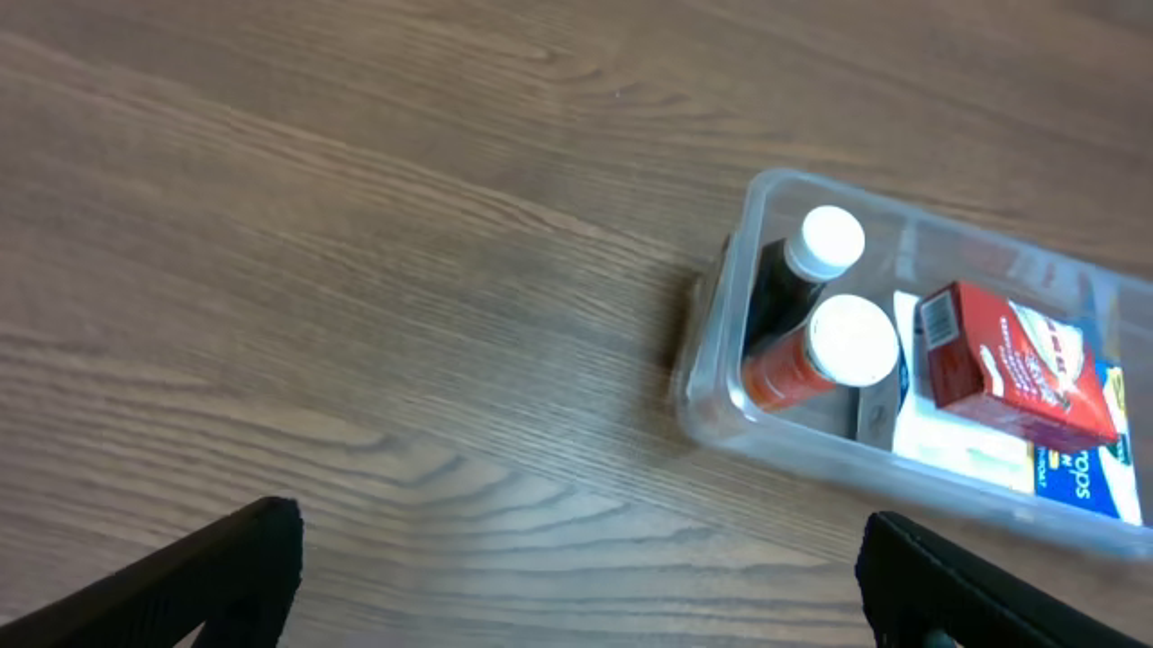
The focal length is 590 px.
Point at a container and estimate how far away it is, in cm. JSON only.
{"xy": [926, 251], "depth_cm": 30.8}
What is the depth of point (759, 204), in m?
0.275
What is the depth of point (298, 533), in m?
0.096
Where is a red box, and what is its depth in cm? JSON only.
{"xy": [1015, 378], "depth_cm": 29.6}
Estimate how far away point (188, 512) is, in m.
0.279
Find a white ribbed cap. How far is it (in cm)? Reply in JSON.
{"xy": [826, 243], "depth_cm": 25.4}
